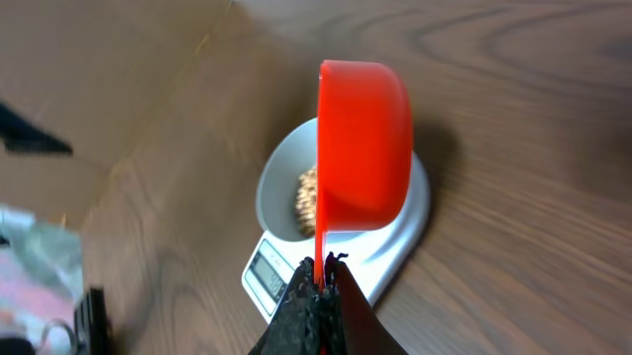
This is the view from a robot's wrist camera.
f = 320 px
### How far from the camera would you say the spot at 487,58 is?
0.316 meters

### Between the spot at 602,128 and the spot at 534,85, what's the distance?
0.065 meters

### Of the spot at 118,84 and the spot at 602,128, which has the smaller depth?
the spot at 602,128

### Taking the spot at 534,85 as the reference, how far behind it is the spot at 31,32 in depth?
0.450 meters

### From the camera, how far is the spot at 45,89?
0.774 meters

